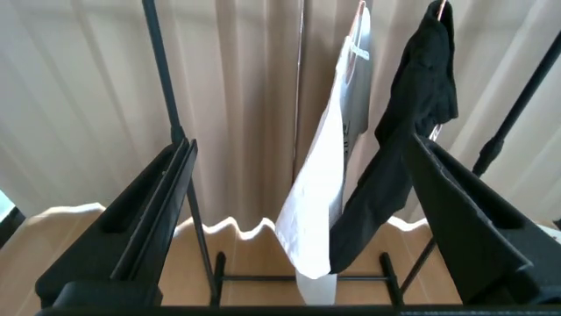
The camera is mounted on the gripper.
Pixel [387, 282] has a depth from the camera of 118.8cm.
